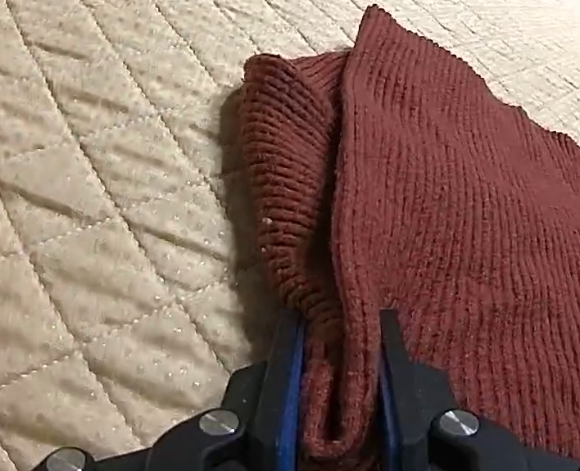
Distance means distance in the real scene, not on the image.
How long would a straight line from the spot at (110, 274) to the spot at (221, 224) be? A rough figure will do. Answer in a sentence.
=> It comes to 38 millimeters.
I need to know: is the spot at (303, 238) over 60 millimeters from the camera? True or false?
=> True
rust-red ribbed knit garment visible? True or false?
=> True
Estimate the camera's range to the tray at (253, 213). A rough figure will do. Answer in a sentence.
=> I can't tell, because I don't see any tray.
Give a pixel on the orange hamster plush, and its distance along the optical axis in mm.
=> I can't find the orange hamster plush in this picture.
